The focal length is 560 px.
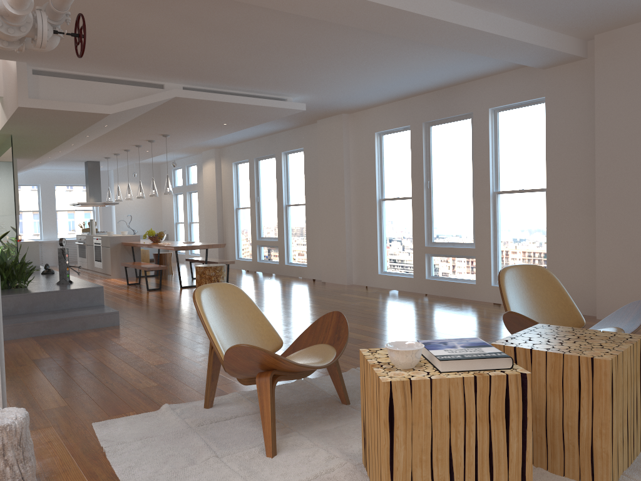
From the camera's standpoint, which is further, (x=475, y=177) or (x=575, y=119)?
(x=475, y=177)

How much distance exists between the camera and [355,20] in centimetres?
435

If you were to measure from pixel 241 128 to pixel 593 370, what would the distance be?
23.9 feet

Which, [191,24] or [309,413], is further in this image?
[191,24]

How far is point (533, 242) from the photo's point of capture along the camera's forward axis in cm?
633

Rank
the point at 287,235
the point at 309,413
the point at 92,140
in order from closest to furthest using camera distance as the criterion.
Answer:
the point at 309,413 → the point at 92,140 → the point at 287,235

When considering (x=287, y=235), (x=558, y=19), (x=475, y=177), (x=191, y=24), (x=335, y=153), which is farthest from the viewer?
(x=287, y=235)

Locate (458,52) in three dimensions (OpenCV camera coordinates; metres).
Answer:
(1.38, -1.88, 5.56)

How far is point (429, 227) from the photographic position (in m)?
7.58

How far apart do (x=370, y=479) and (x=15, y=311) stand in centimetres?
503

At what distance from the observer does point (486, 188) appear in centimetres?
672

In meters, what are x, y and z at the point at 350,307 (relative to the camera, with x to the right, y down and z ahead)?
(0.36, 0.81, 6.66)

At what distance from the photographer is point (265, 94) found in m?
7.19

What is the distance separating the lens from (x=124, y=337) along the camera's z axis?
5.34 meters

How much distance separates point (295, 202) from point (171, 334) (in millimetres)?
5351

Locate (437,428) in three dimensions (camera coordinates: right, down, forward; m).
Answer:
(0.42, 0.67, 1.98)

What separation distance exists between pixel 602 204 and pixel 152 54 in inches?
182

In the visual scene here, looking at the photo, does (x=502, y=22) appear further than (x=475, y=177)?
No

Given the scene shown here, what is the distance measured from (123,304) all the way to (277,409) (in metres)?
4.90

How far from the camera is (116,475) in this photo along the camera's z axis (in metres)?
2.43

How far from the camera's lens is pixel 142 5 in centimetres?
413

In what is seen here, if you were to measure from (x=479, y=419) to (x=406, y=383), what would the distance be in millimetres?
302

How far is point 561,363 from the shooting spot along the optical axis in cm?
227
